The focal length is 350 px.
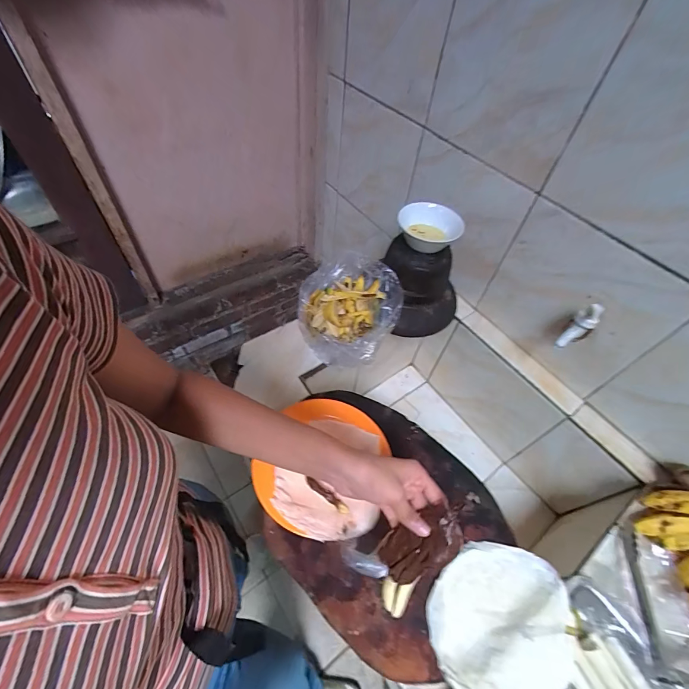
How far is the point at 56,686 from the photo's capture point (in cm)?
16.7

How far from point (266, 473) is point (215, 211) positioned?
807 millimetres

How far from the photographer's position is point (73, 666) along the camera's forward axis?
17.4 cm

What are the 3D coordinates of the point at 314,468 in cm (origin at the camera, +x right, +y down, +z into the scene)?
(-3.2, 13.2, 37.0)

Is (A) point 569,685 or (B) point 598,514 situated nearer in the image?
(A) point 569,685

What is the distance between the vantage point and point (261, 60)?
963mm

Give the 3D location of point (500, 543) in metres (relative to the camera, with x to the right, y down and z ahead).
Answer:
(0.234, 0.299, 0.522)

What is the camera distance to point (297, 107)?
95.6 centimetres

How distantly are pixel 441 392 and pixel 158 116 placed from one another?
3.174 feet

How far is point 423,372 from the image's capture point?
102.0cm

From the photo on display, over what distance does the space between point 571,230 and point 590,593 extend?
0.55 metres

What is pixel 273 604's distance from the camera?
1086 mm

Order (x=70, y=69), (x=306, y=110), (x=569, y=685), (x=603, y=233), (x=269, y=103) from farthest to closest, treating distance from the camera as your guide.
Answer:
1. (x=269, y=103)
2. (x=306, y=110)
3. (x=70, y=69)
4. (x=603, y=233)
5. (x=569, y=685)

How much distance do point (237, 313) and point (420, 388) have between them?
72.9 centimetres

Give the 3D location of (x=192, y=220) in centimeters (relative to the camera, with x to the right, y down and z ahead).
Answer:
(-43.2, -35.4, 99.1)

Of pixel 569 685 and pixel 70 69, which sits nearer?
pixel 569 685

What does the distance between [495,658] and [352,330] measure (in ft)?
1.74

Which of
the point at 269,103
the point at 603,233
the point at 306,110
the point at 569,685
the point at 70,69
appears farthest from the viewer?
the point at 269,103

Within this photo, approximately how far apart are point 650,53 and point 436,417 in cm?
79.3

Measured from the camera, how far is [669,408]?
592 millimetres

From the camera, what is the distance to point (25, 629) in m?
0.16

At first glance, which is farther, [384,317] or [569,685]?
[384,317]

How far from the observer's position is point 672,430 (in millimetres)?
606
